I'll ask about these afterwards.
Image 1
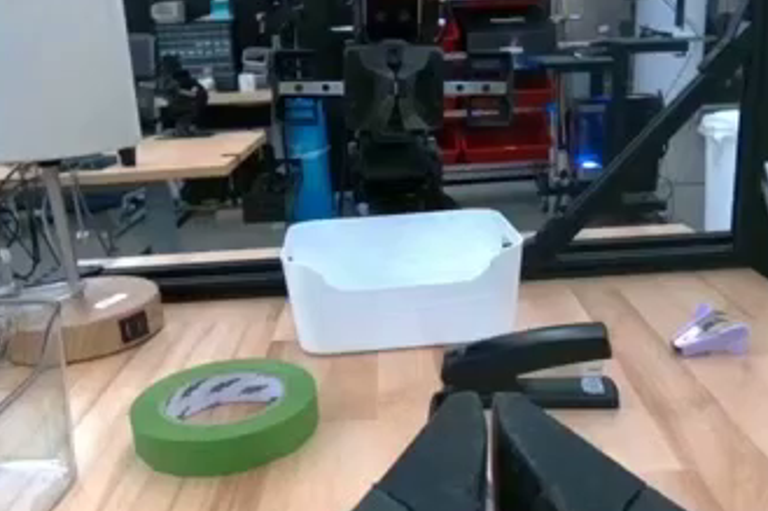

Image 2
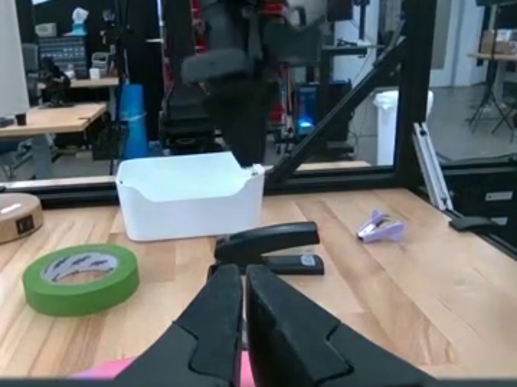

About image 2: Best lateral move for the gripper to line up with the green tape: left.
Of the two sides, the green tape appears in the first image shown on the left.
